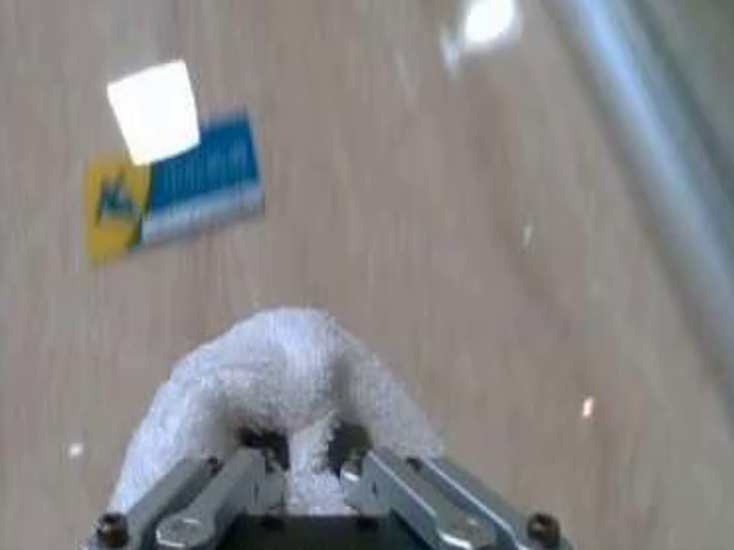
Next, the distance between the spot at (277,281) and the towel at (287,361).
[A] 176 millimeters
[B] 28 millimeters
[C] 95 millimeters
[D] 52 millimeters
[A]
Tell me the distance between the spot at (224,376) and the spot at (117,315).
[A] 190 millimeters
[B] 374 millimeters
[A]
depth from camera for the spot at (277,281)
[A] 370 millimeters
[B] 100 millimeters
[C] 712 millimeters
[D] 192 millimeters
[A]
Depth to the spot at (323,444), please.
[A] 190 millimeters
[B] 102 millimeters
[A]
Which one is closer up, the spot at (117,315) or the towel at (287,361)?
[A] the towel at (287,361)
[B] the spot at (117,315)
[A]
